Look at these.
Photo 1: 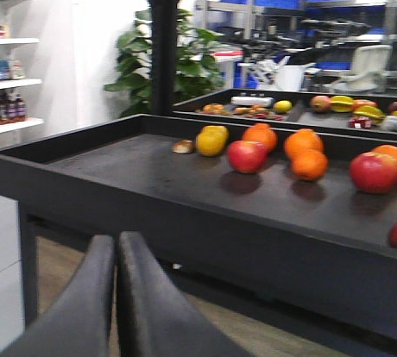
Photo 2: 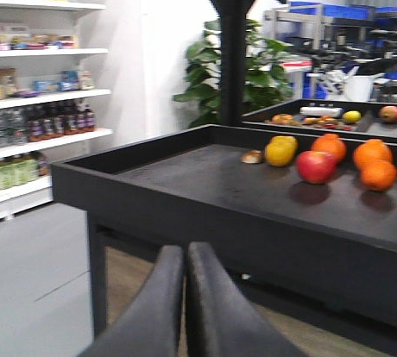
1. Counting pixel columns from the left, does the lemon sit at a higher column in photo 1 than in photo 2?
no
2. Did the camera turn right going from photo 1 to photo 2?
no
